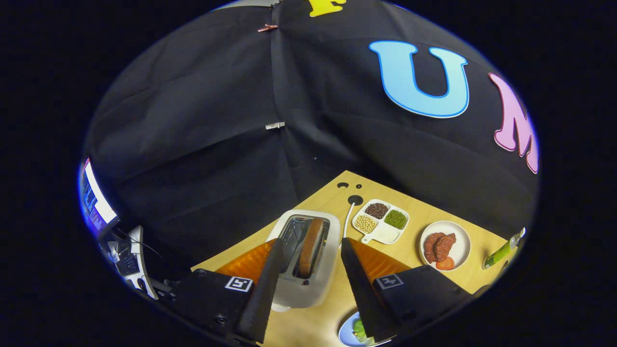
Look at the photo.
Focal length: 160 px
Question: How far is the white toaster @ (304,289) from me, looking through this camera? Measure in millimetres.
Answer: 172

Question: Could you estimate how far the white divided tray @ (385,235) is from the camera? Measure in millimetres.
Answer: 391

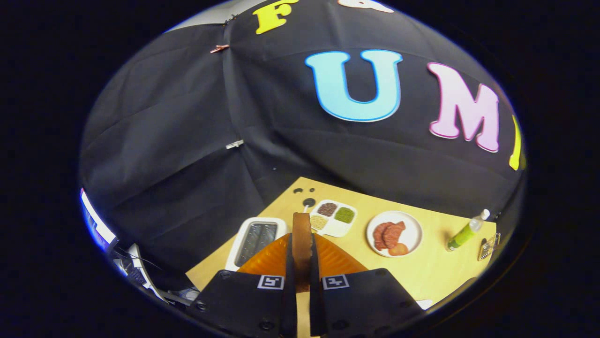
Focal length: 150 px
Question: How far is the toaster @ (255,240) from me, looking through this camera? Measure in millimetres.
Answer: 315

Question: Could you estimate how far point (281,160) is from the camera? Measure in millimetres.
Answer: 886

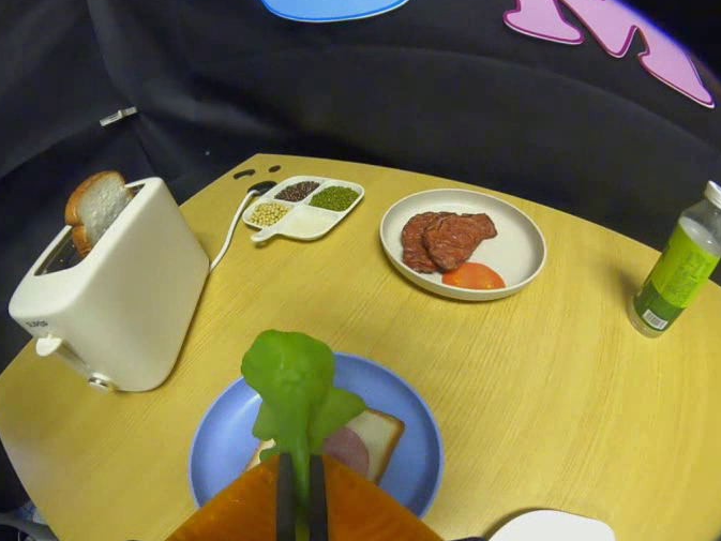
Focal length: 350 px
Question: How far is point (374,265) from me, looking through this camera? Measure in millimetres.
Answer: 426

Question: Could you estimate how far the bread @ (374,440) is from the camera? Measure in millimetres.
Answer: 224

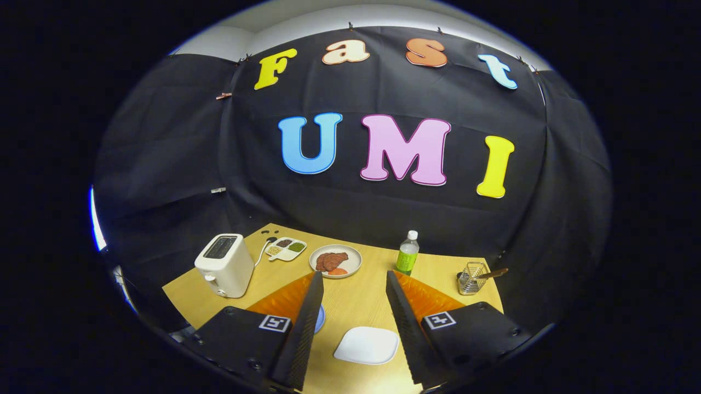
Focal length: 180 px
Question: How far is the bench @ (361,306) from me, looking through this camera? Measure in millimetres.
Answer: 452

Question: Could you estimate how far point (329,234) is from the camera? Measure in millimetres.
Answer: 912

